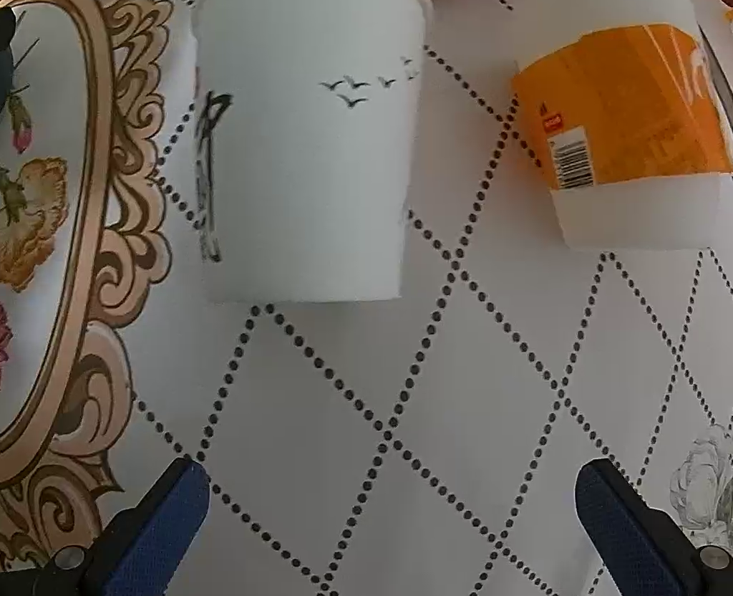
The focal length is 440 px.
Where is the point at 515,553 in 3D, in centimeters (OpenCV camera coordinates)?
(6.9, 11.8, 17.1)

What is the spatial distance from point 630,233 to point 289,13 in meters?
0.134

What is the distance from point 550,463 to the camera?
0.582ft

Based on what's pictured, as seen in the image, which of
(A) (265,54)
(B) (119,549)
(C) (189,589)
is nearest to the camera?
(B) (119,549)

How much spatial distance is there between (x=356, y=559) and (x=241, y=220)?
144 mm

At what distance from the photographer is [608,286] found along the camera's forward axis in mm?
190

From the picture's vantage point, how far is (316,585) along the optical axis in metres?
0.161

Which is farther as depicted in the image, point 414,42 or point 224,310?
point 224,310

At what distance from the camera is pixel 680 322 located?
0.193 metres

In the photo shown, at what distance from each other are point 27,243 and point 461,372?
211 millimetres

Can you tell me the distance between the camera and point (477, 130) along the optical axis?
19.0 centimetres

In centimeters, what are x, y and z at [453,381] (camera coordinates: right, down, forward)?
(3.6, 3.4, 17.7)

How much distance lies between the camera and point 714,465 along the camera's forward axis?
188mm

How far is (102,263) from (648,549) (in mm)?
210

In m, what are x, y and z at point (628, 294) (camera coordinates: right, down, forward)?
(0.129, -0.004, 0.191)

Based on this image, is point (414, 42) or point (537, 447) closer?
point (414, 42)

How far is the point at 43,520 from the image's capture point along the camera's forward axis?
15.0 centimetres

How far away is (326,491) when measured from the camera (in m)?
0.167

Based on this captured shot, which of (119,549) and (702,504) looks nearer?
(119,549)

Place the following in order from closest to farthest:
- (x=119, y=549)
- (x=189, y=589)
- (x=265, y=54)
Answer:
(x=119, y=549) < (x=265, y=54) < (x=189, y=589)

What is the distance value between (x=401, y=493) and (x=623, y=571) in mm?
111

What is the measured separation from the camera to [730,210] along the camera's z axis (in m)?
0.208

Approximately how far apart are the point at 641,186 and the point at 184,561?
236 millimetres
